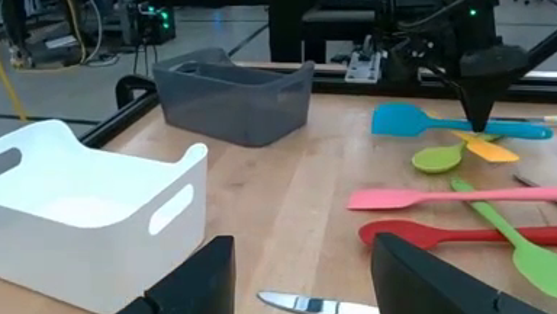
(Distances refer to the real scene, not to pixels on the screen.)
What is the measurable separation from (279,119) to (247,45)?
3.194m

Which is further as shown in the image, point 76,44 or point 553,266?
point 76,44

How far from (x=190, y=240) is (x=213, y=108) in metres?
0.224

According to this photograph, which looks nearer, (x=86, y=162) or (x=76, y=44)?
(x=86, y=162)

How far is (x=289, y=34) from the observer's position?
1.077 metres

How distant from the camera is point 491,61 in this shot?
0.486 metres

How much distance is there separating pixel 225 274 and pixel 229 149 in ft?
1.572

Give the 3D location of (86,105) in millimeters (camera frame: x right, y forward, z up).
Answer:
(-1335, 3201, 356)

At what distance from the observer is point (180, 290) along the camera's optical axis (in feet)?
0.247

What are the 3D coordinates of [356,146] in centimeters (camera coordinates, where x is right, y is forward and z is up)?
(9.1, 56.5, 1.3)

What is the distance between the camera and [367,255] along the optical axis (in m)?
0.378

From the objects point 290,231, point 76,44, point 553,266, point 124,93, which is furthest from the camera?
point 76,44

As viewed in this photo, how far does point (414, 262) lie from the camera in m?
0.088

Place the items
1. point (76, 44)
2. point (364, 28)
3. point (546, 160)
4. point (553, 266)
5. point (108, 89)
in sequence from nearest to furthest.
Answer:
1. point (553, 266)
2. point (546, 160)
3. point (364, 28)
4. point (108, 89)
5. point (76, 44)

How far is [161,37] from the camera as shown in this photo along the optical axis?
12.307 feet

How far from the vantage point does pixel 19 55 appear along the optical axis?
410.8 centimetres

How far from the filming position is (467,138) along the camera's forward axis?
0.563 meters

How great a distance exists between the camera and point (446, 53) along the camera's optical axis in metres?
0.526

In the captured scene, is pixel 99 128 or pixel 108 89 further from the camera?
pixel 108 89

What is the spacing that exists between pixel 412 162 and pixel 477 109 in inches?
3.97

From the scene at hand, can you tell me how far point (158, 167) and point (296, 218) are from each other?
5.14 inches

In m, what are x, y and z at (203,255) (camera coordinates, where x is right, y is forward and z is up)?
(-0.015, 0.092, -0.019)

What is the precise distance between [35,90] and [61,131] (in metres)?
3.561
